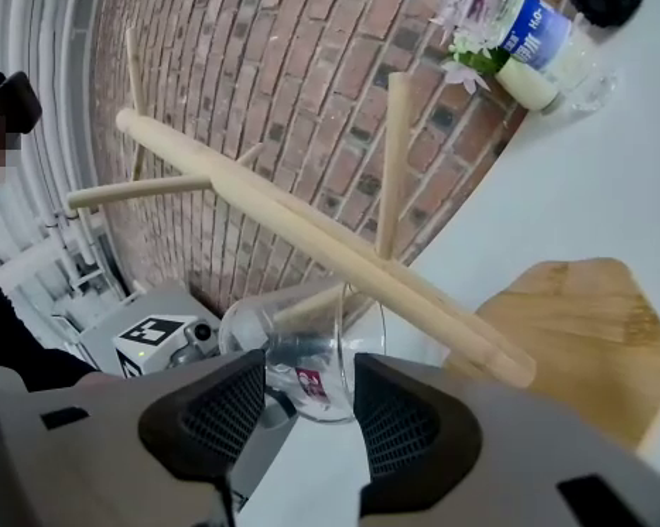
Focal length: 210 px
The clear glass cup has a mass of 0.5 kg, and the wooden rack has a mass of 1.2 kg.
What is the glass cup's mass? The glass cup's mass is 0.5 kg.
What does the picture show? A gripper holds a clear glass cup near a wooden rack with pegs, with a brick-patterned wall, a bottle and a wooden board nearby.
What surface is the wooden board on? A white tabletop
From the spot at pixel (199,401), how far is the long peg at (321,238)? Just about 7.5 cm.
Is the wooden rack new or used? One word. Unknown
